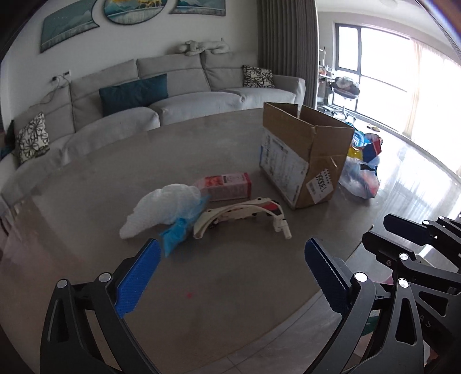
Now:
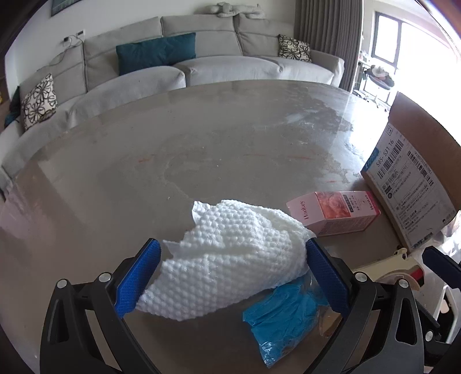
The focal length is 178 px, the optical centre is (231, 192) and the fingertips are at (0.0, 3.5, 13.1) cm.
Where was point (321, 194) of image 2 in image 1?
[208, 177]
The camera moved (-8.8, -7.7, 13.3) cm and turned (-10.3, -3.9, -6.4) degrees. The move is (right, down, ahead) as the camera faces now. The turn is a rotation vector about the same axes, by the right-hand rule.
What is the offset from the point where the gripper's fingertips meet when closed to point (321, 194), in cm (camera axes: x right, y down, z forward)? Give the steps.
Match in image 1: (208, 177)
Lens distortion: too large to triangulate
Depth by eye ≈ 13.7 cm
Right of the camera ≈ 7.6 cm
Down from the camera ≈ 0.2 cm
From the fingertips = (right, down, depth) - fingertips = (7.6, 0.2, 13.7) - (0.0, 3.5, 13.1) = (7.6, -3.3, 0.6) cm
If I closed now, would that point be between the fingertips? no
